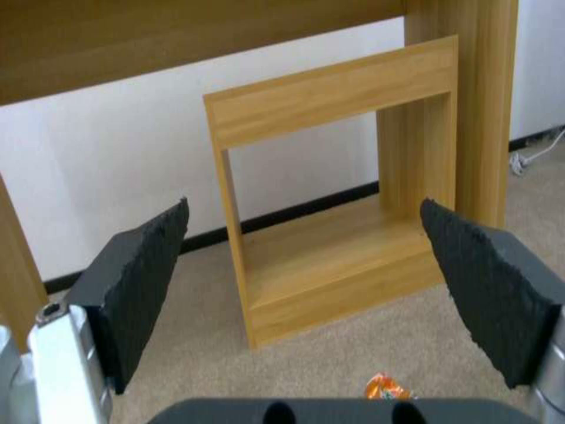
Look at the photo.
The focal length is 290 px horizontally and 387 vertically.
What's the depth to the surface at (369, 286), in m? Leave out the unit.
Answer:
0.756
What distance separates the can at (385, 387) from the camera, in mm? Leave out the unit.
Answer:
536
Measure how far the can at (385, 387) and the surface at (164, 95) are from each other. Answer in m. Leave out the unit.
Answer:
1.048
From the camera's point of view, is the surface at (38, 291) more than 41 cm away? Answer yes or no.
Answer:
yes
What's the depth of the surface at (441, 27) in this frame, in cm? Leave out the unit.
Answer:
77.5
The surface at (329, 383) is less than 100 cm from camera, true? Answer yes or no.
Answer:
yes
